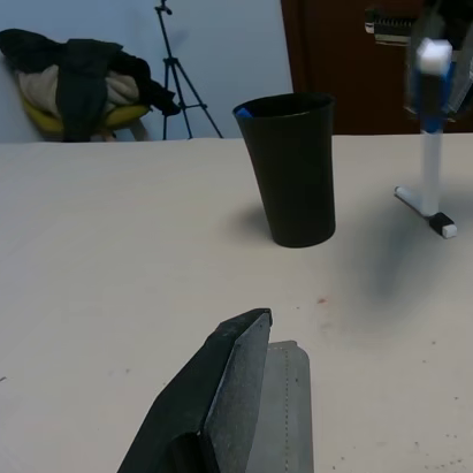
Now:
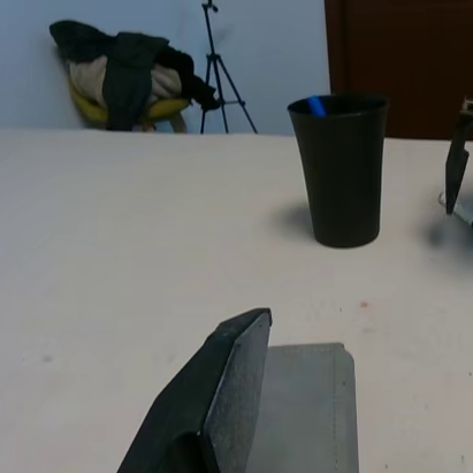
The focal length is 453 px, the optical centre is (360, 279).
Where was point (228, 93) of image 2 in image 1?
[188, 97]
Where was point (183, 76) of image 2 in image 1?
[140, 82]
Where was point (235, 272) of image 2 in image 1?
[193, 278]
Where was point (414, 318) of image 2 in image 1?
[370, 311]
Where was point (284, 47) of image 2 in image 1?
[243, 48]
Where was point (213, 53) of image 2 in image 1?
[170, 57]
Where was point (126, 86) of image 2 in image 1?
[80, 95]
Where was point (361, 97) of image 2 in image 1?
[308, 96]
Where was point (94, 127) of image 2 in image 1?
[50, 139]
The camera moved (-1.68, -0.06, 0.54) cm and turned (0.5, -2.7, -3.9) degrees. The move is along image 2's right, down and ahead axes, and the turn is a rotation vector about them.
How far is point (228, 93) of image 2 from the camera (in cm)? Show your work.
In image 1: (188, 97)
Lens distortion: small
Without the rotation = (188, 97) rotated by (-0.5, 2.7, 3.9) degrees = (225, 94)
Disparity in x = 225 − 228 = -3 px, too small to triangulate
Depth by eye ≈ 222.5 cm
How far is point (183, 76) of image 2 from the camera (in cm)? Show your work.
In image 1: (140, 82)
Lens distortion: too large to triangulate
Depth by eye ≈ 151.5 cm
